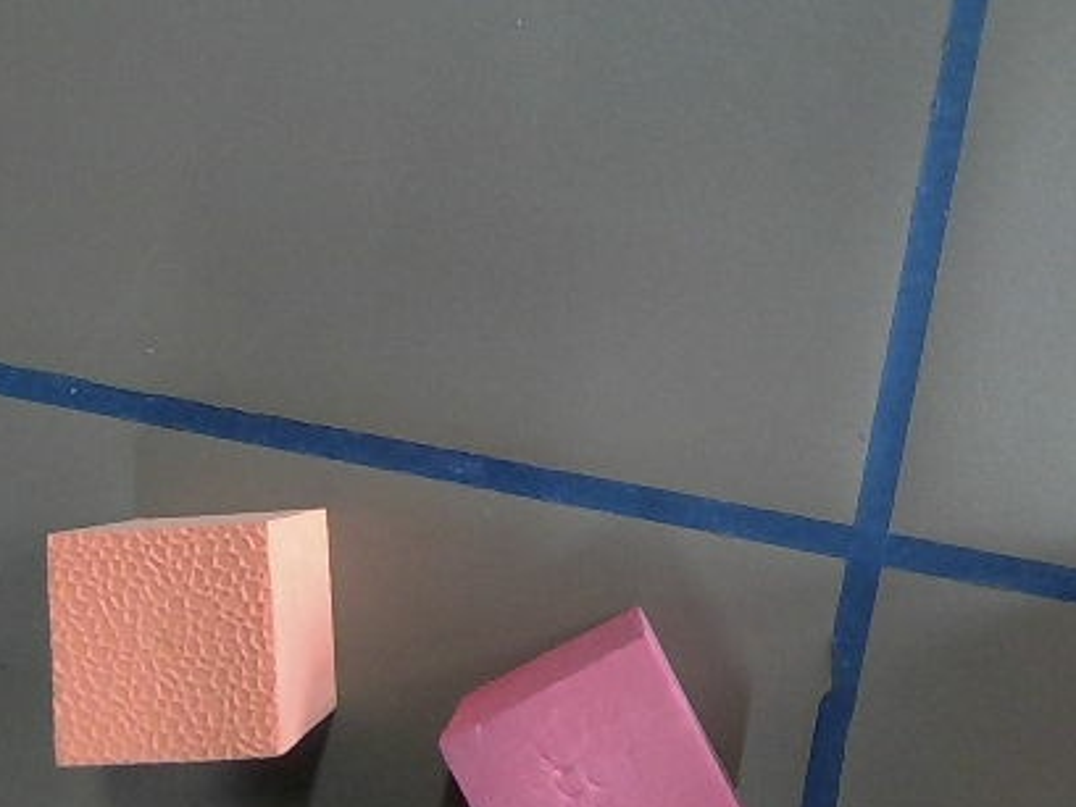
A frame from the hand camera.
the orange cube est. width (inches) = 3.1
